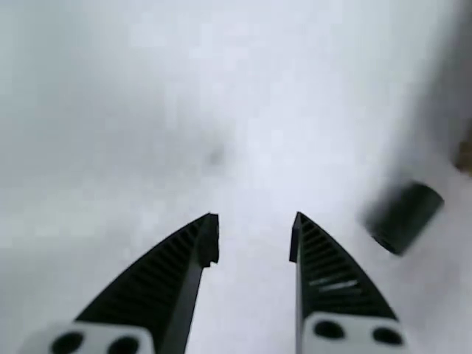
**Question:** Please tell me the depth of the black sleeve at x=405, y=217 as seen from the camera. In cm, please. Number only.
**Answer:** 17.5

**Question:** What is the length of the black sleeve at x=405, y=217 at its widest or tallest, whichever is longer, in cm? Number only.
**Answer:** 3.9

